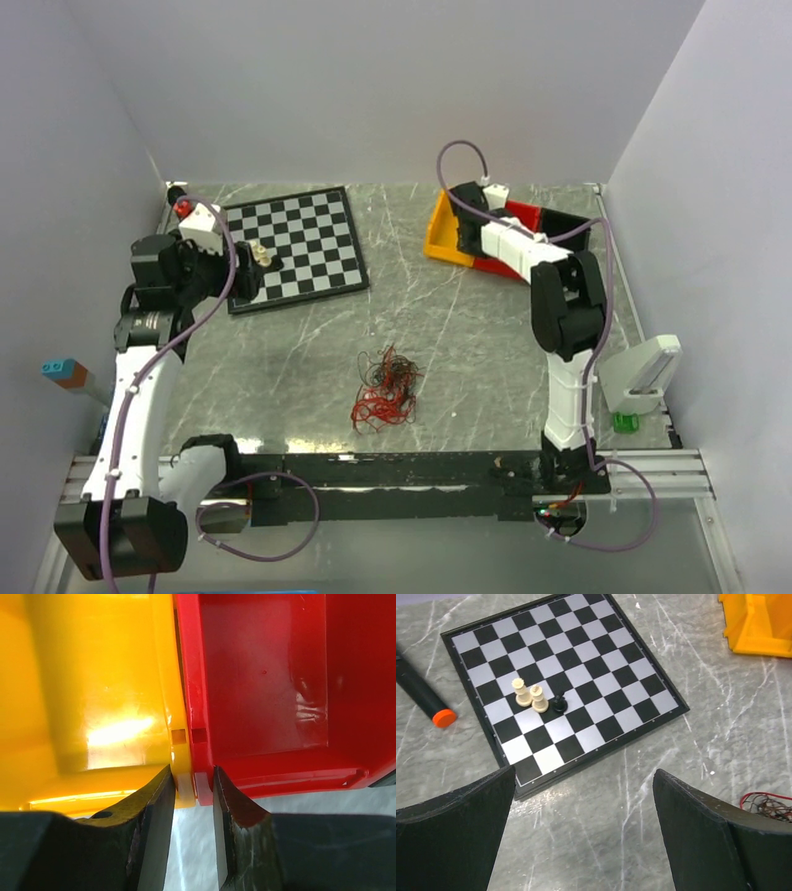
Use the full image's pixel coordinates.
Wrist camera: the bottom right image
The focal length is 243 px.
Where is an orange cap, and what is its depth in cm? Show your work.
Location: (444, 718)
Edge pixels: (435, 724), (453, 712)
Size in the image = √((453 − 435)² + (724 − 712)²) = 22 px
Actual size ≈ 3.2 cm
Depth = focal length × actual size ÷ size in the image = 243 × 3.2 ÷ 22 = 35.3 cm
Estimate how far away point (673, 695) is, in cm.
41.4
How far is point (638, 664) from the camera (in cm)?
42.5
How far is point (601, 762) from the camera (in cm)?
39.2
